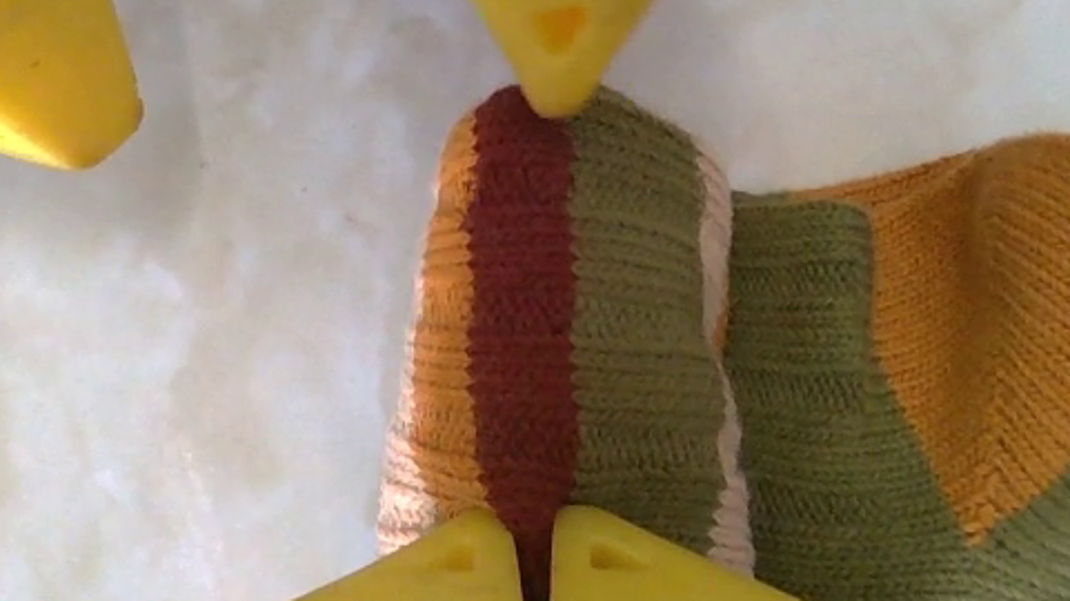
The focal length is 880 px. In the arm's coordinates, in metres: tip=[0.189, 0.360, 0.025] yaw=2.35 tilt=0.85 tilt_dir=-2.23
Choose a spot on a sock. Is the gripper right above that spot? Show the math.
Sock: at (924, 397)
Going straight down, the gripper lands at: (549, 570)
Gap right in the picture ≈ 0.049 m
Gap up in the picture ≈ 0.020 m
Picture right, in the arm's axes = (cos(yaw), sin(yaw)) = (cos(2.35), sin(2.35)) = (-0.703, 0.711)
Picture up, in the arm's axes = (-sin(yaw), cos(yaw)) = (-0.711, -0.703)
Move = gap right * picture right + gap up * picture up = 0.049 * (-0.703, 0.711) + 0.020 * (-0.711, -0.703) = (-0.049, 0.021) m
New position = tip + move = (0.189, 0.360) + (-0.049, 0.021) = (0.140, 0.381) m
Distance to move = sqrt((-0.049)^2 + 0.021^2) = 0.053 m
Lined up (within 0.02 m)? 0.053 >= 0.02, so no
